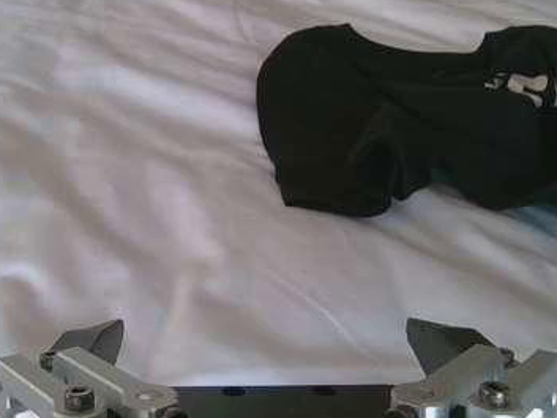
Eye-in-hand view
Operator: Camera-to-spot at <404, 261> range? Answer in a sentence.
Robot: In this image, the depth of the spot at <404, 261> is roughly 0.349 metres.
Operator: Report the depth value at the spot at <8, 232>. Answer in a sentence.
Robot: From the look of it, the spot at <8, 232> is 0.330 metres from the camera.
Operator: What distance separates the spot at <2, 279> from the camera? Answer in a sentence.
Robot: From the lens, the spot at <2, 279> is about 0.299 metres away.
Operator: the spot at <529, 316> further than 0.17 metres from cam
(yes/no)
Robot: yes
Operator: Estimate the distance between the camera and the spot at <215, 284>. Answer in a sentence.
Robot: The spot at <215, 284> appears at a camera distance of 0.313 metres.
